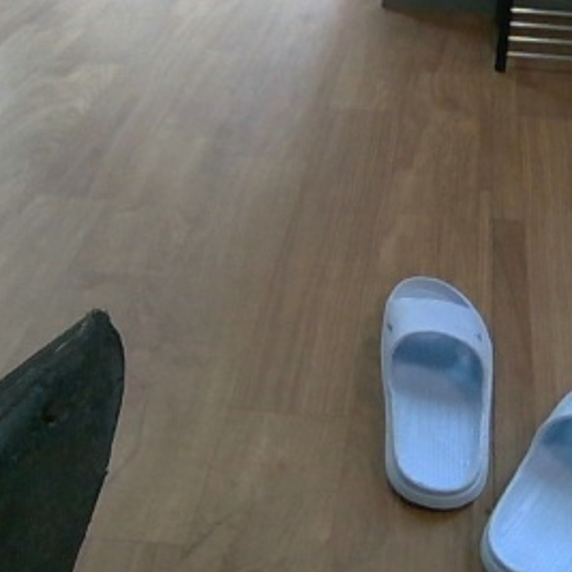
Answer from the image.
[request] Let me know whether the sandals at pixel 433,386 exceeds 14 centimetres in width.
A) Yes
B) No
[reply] B
